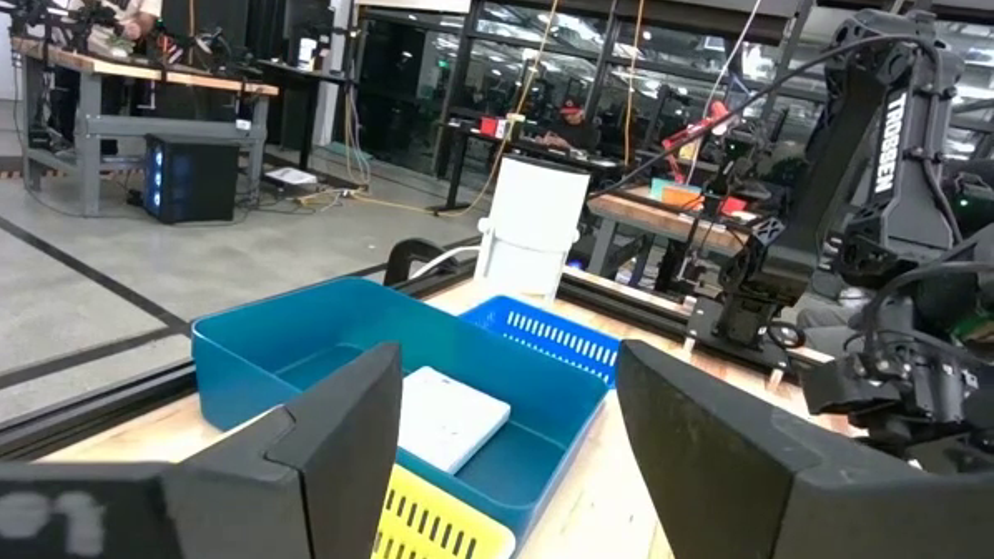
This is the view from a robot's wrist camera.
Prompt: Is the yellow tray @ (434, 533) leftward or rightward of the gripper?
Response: Left.

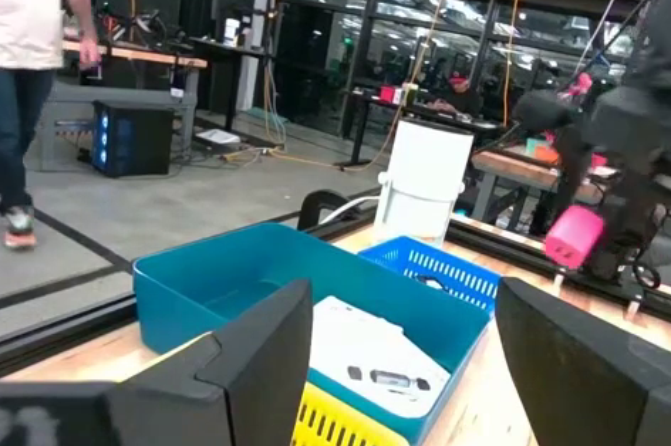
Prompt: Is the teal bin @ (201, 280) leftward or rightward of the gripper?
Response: Left.

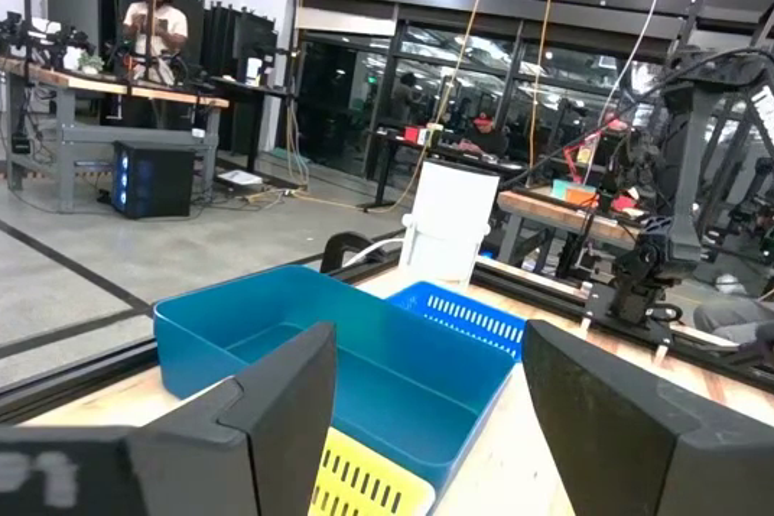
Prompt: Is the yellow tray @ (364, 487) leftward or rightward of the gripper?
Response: Left.

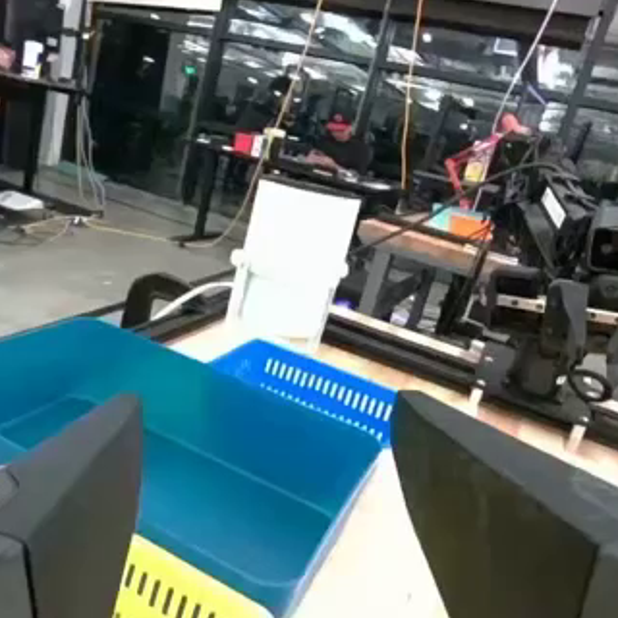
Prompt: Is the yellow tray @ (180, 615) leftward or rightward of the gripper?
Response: Left.

